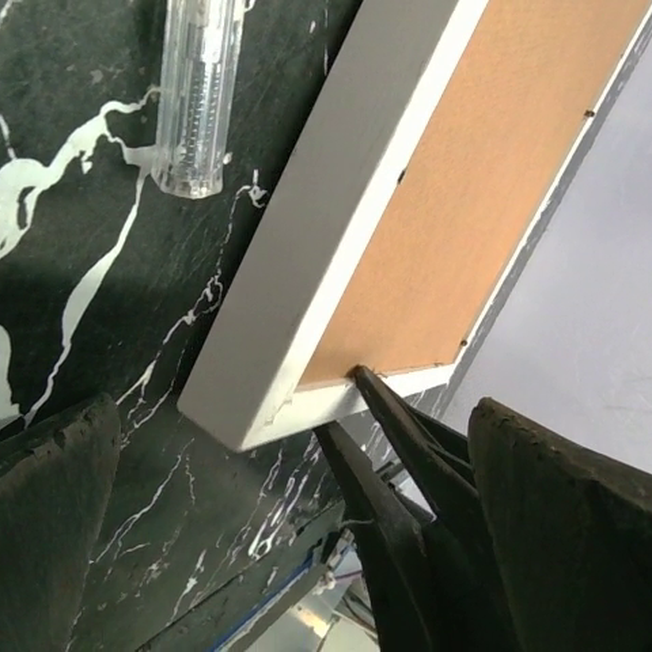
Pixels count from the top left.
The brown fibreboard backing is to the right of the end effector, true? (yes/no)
Yes.
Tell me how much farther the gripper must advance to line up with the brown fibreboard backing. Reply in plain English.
15.1 centimeters.
